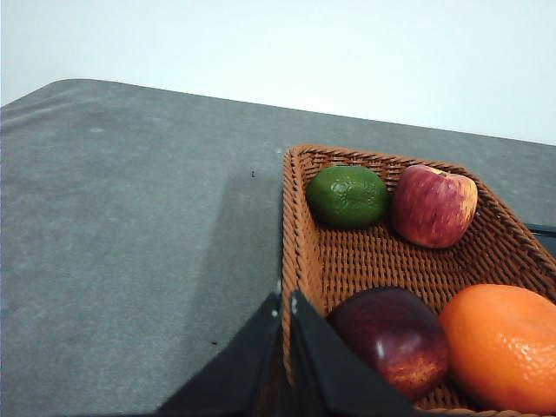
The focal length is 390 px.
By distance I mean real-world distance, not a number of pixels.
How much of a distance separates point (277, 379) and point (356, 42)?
65.9 cm

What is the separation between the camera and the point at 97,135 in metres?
0.51

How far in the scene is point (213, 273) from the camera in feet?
1.03

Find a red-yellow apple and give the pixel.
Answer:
(433, 203)

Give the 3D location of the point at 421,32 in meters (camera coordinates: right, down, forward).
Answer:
(0.221, -0.293, 0.663)

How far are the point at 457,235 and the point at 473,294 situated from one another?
11.3 cm

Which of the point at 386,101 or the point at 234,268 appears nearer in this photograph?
the point at 234,268

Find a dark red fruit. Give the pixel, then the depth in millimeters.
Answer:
(390, 338), 196 millimeters

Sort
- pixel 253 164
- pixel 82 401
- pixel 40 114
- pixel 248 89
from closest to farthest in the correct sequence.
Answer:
pixel 82 401 < pixel 253 164 < pixel 40 114 < pixel 248 89

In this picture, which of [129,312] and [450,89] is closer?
[129,312]

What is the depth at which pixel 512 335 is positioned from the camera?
20.7cm

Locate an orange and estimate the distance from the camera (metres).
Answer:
[505, 347], 0.204 metres

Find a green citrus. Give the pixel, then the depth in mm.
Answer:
(347, 196), 350 mm

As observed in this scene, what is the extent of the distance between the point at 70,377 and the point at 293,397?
0.422ft

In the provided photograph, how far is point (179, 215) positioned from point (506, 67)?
2.065 feet

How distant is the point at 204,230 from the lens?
1.186ft

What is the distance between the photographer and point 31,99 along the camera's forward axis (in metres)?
0.58

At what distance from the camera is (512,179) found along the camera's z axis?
0.58 meters

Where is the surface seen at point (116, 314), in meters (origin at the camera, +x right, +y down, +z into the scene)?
(-0.116, 0.072, 0.266)

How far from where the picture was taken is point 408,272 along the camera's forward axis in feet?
1.10

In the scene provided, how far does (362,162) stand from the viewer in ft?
1.34
